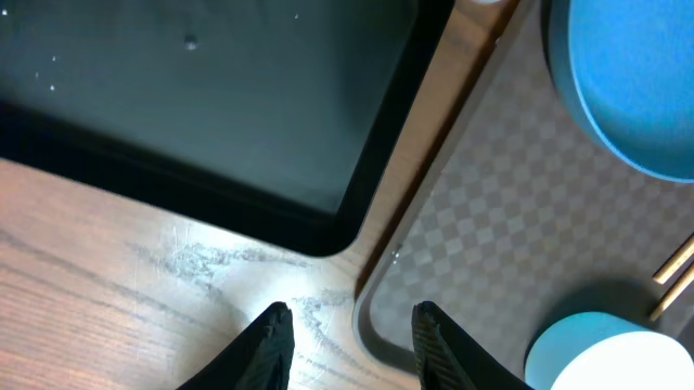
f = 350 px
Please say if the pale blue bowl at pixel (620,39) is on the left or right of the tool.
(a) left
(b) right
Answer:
b
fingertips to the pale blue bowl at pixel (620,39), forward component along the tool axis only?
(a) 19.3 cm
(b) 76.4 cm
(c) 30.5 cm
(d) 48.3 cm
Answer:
a
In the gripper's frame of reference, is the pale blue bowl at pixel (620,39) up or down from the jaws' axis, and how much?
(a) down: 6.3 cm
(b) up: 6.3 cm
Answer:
b
